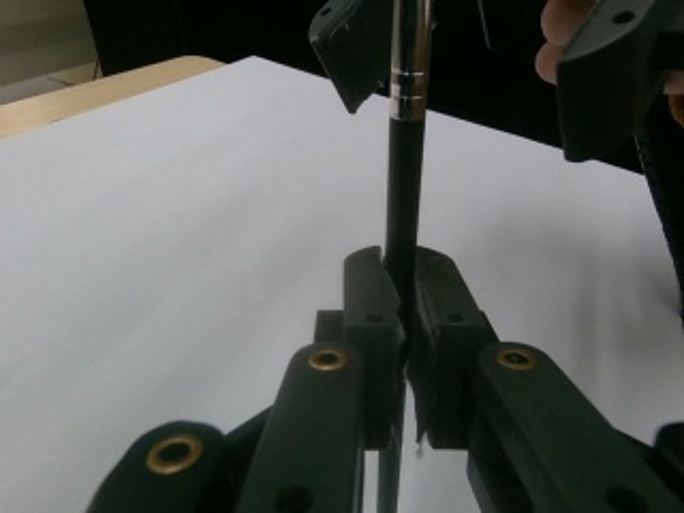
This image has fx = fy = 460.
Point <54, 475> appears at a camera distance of 0.177 metres.
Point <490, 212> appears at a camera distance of 0.369 metres.
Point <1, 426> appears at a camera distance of 0.188 metres.
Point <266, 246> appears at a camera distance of 0.299 metres.
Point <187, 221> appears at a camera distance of 0.310 metres.
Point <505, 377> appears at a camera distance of 0.066 metres.
